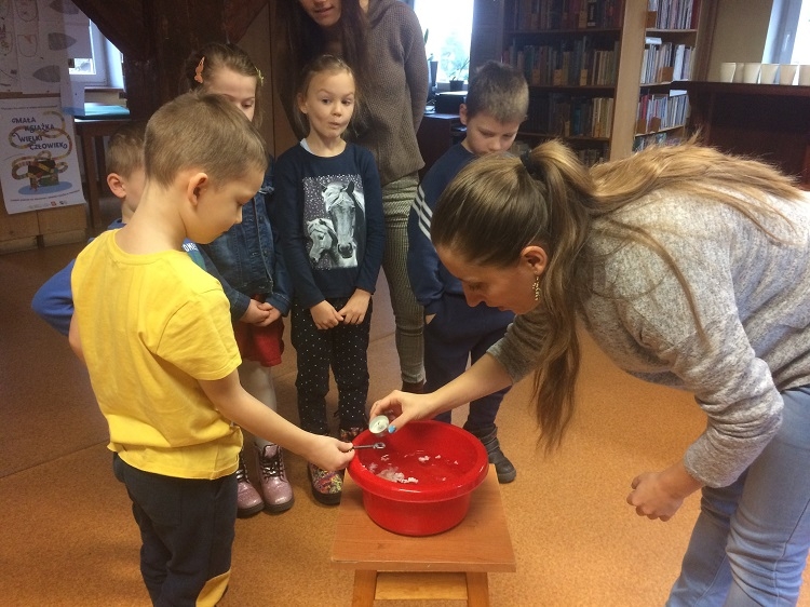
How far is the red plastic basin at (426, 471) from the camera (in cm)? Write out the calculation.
Opposite edges: (347, 472), (488, 472)
Physical size ≈ 25.5 cm
Size in pixels = 488 - 347 = 141 px
Focal length ≈ 670 px
Depth = focal length * physical size / size in pixels = 670 * 25.5 / 141 = 121.2 cm
